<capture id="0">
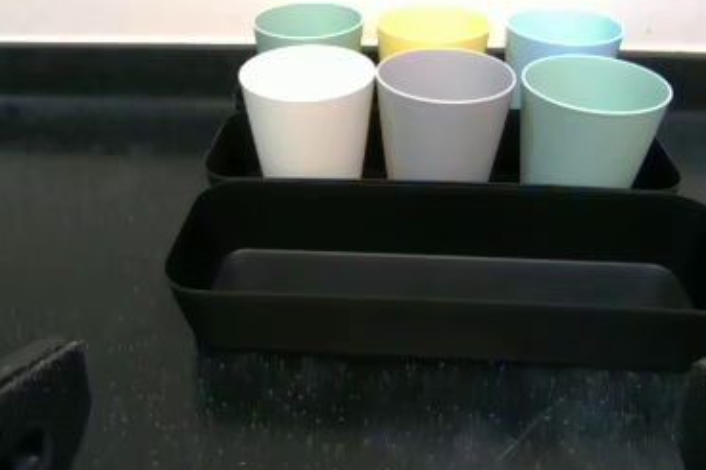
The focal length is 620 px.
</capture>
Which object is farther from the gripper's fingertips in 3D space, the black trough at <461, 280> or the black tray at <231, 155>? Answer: black tray
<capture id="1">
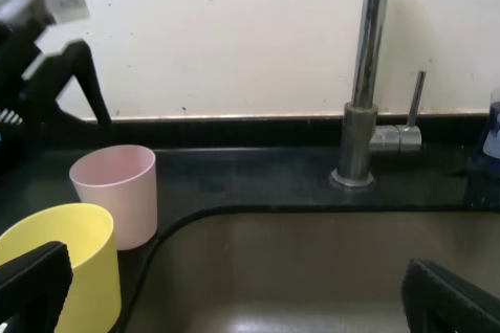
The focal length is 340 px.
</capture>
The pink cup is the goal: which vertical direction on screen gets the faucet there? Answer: down
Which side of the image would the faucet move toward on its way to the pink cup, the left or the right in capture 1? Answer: left
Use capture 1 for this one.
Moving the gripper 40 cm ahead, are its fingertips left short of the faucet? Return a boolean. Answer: false
